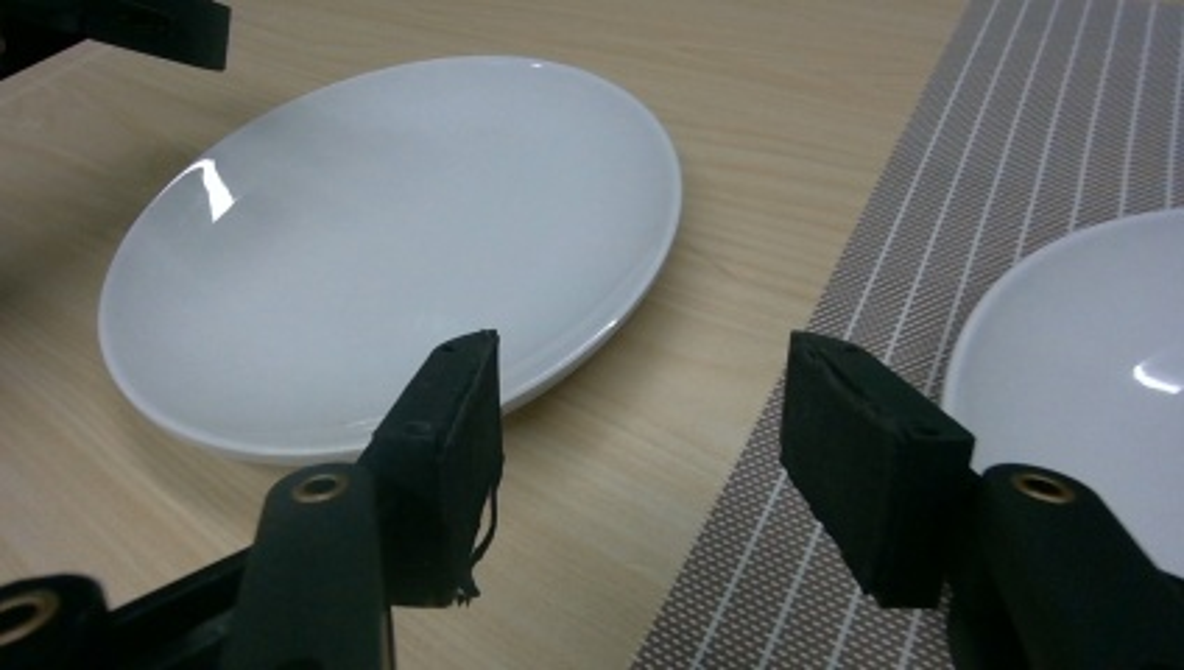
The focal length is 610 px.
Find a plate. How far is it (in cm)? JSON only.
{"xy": [442, 202], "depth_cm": 24.8}
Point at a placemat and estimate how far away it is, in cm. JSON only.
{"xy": [1037, 152], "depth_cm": 23.2}
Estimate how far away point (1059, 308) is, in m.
0.174
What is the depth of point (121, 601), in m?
0.159
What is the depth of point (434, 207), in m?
0.246
